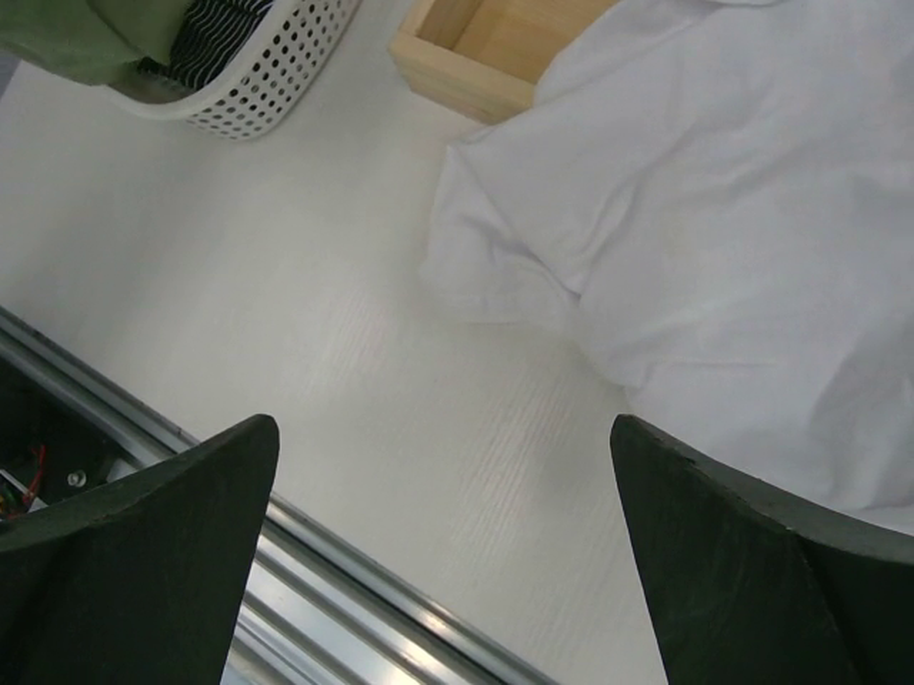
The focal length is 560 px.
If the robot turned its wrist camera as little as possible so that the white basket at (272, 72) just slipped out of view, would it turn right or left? Right.
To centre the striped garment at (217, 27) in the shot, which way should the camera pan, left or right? Left.
